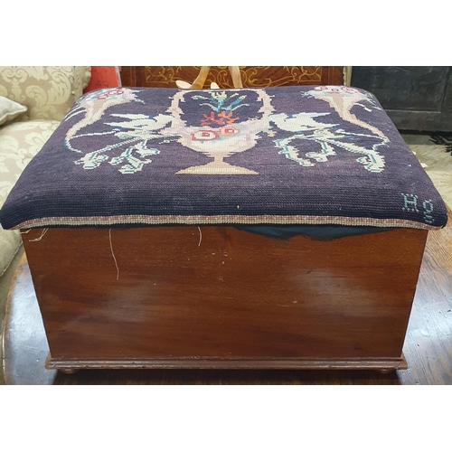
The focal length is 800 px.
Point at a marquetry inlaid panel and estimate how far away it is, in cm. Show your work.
Position in the image: (226, 79)
Edge pixels: (121, 75), (342, 75)
Apparent size = 342 − 121 = 221 px
Physical size ≈ 50.5 cm
Depth = focal length × physical size ÷ apparent size = 800 × 50.5 ÷ 221 = 182.8 cm
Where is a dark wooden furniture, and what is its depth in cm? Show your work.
Position in the image: (222, 296)
Edge pixels: (38, 294), (409, 302)
Apparent size = √((409 − 38)² + (302 − 294)²) = 371 px
Physical size ≈ 49.0 cm
Depth = focal length × physical size ÷ apparent size = 800 × 49.0 ÷ 371 = 105.7 cm
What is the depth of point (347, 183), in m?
1.006
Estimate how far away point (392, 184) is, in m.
1.007
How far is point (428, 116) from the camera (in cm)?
188.6
